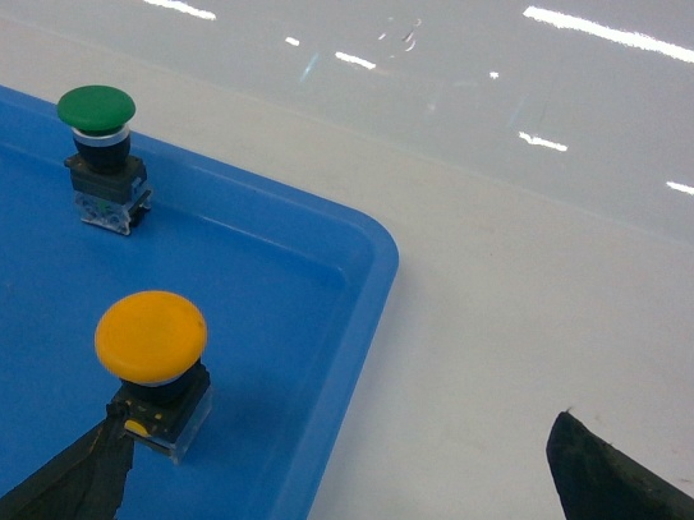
<question>First claim: the green-capped button seen at <99, 109> is closer to the camera than the yellow button seen at <150, 335>. Second claim: the yellow button seen at <150, 335> is closer to the camera than the green-capped button seen at <99, 109>. Which should be accepted, the first claim or the second claim?</question>
<answer>The second claim</answer>
<question>To lose sight of the green-capped button seen at <99, 109> as quickly as possible by panning, which way should the camera go, left or right?</question>
<answer>Right</answer>
